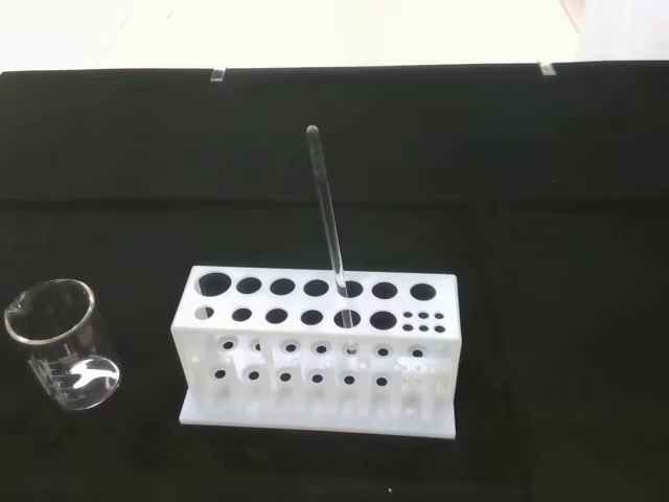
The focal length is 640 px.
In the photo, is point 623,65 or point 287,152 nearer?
point 287,152

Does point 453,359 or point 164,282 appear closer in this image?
point 453,359

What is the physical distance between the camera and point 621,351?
58.7 cm

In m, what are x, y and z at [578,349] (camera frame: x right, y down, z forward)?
(0.221, 0.090, 0.590)

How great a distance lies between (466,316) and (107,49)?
226.9cm

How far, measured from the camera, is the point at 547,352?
1.929 feet

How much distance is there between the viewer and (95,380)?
21.59 inches

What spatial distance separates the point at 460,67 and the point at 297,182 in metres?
0.37

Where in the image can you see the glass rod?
[327, 213]

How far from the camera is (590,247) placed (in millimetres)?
689

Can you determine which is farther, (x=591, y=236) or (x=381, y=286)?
(x=591, y=236)

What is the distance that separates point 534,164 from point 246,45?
74.41 inches

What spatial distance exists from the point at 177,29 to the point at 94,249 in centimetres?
210.5

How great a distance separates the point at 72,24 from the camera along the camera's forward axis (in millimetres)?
2523

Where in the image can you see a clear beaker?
(64, 343)

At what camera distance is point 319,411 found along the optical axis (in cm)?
53.8

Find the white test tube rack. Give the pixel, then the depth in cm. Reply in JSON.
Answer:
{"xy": [319, 350], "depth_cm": 53.7}

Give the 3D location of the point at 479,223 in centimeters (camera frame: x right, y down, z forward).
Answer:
(16.0, -3.2, 72.1)

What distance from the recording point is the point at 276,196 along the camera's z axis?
76.5 cm

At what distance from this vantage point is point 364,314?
1.665 feet
